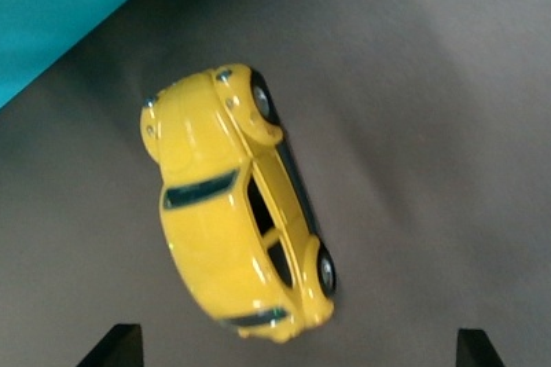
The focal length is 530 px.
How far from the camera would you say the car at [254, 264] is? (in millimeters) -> approx. 177 millimeters
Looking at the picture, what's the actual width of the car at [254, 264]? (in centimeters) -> approx. 5.3 centimeters
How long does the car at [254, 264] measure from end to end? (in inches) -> approx. 4.0 inches
